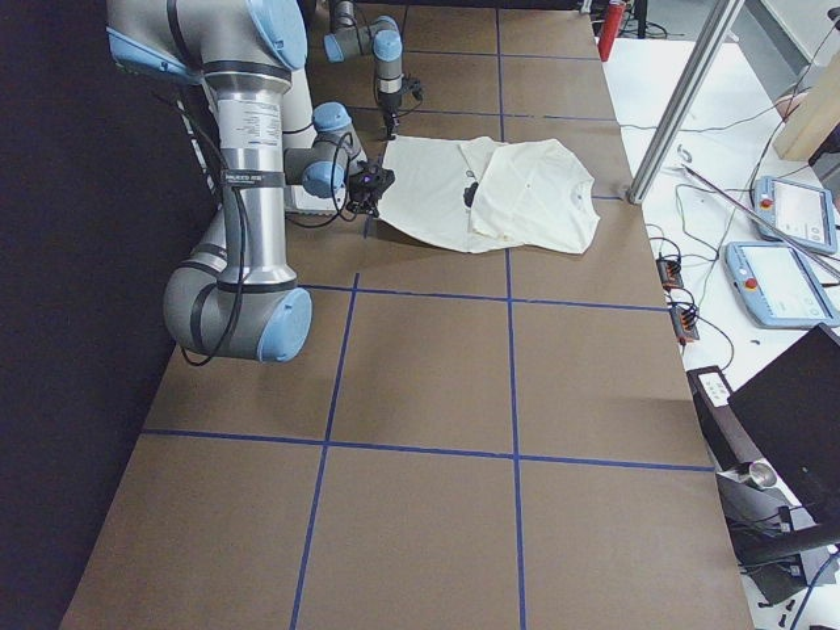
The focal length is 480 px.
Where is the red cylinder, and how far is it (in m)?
(608, 34), 2.008 m
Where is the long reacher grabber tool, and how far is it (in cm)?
(761, 218), 149.2 cm
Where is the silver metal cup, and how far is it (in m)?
(763, 477), 1.056 m
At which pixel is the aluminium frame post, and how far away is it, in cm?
(676, 116), 119.4 cm
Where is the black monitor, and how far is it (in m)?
(792, 408), 0.863 m
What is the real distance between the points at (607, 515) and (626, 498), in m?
0.06
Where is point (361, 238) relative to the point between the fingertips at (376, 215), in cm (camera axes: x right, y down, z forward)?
-4.7, 4.8, 7.6
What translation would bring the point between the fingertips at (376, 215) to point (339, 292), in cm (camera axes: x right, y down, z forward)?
-9.2, 20.2, -3.1
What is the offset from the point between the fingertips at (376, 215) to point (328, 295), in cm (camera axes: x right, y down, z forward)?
-11.7, 21.2, -4.0
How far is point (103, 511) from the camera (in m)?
0.96
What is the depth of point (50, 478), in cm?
85.1
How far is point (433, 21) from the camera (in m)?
2.07
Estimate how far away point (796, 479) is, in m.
0.91
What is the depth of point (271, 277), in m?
0.70
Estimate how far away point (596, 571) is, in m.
0.88
